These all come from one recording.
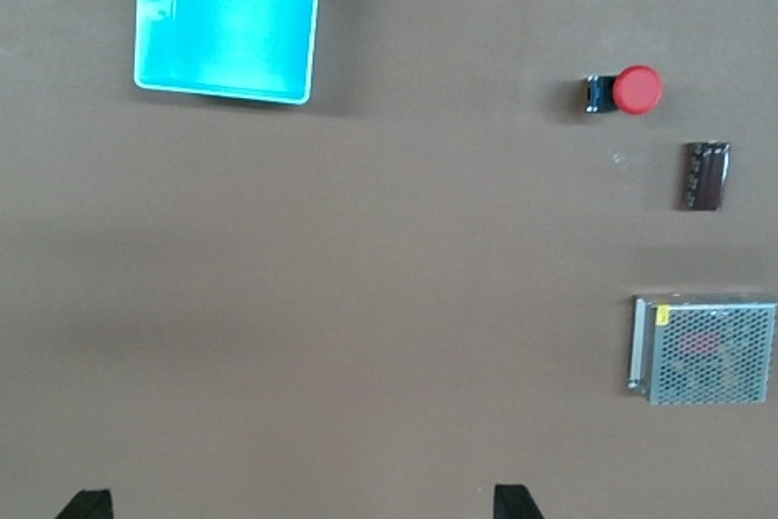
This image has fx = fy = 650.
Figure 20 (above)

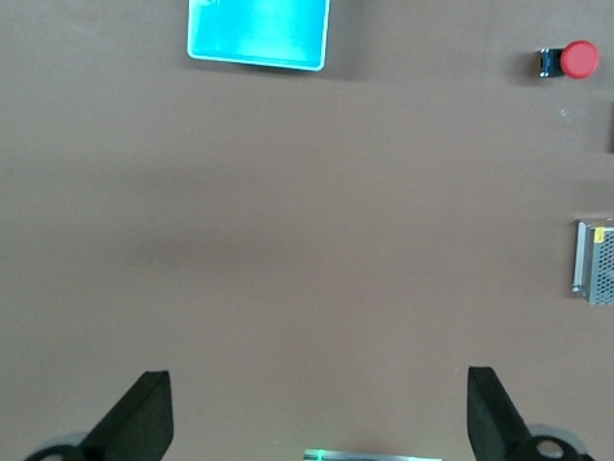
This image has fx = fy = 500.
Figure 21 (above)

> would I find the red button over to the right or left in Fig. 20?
right
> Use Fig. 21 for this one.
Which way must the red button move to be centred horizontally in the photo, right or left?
left
